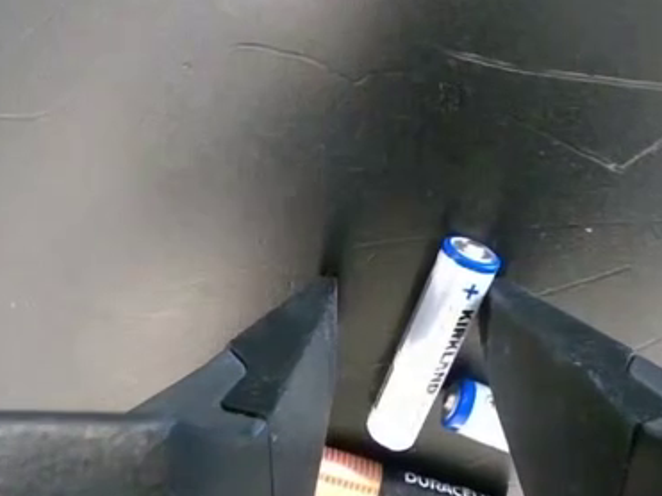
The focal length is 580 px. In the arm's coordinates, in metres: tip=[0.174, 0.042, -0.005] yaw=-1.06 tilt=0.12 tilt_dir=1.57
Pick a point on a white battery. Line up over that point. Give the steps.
White battery: at (432, 341)
Going straight down, the gripper lands at: (410, 310)
Offset right in the image ≈ 0.004 m
Offset up in the image ≈ -0.003 m
Image right, in the arm's axes = (cos(yaw), sin(yaw)) = (cos(-1.06), sin(-1.06)) = (0.489, -0.872)
Image up, in the arm's axes = (-sin(yaw), cos(yaw)) = (0.872, 0.489)
Move = offset right × image right + offset up × image up = 0.004 × (0.489, -0.872) + (-0.003) × (0.872, 0.489) = (-0.001, -0.005) m
Target = tip + move = (0.174, 0.042) + (-0.001, -0.005) = (0.173, 0.037) m
Length of the move = √((-0.001)² + (-0.005)²) = 0.005 m
Already lined up (within 0.02 m)? 0.005 < 0.02, so yes
